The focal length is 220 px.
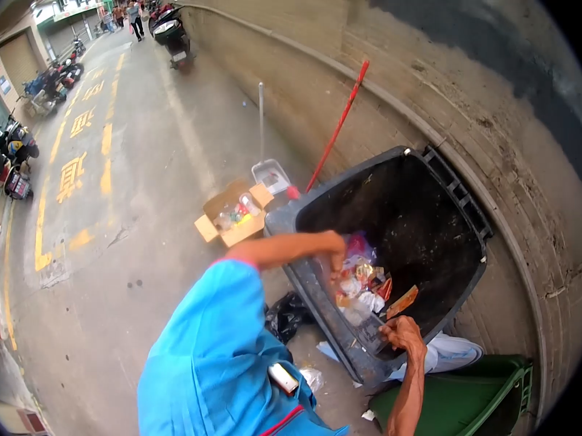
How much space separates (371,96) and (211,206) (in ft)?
3.784

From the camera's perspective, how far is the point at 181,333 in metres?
0.180

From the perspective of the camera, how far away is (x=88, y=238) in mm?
1333

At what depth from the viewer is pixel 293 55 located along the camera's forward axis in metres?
1.235

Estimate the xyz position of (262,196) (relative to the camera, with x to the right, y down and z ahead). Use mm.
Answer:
(-185, -141, 1428)

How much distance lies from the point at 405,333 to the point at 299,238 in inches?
13.15

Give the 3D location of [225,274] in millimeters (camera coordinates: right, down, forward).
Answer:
(-85, 74, 279)

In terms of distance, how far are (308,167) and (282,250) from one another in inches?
53.40

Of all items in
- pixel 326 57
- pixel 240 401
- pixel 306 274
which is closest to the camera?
pixel 240 401

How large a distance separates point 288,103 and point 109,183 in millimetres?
1802

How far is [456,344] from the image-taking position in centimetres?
63.8

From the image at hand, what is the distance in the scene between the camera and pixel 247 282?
0.976ft

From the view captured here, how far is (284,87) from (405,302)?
163.8 centimetres

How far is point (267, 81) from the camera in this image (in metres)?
1.702

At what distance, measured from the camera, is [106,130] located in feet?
6.209

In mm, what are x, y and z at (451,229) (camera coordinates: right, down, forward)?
(618, 47, 694)

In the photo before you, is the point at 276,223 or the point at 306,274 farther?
the point at 276,223

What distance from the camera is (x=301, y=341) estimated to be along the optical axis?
4.107ft

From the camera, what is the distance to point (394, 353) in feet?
1.541

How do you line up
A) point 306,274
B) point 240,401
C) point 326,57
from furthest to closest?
1. point 326,57
2. point 306,274
3. point 240,401

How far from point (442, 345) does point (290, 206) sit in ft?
2.838

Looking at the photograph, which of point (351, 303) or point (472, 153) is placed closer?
point (472, 153)
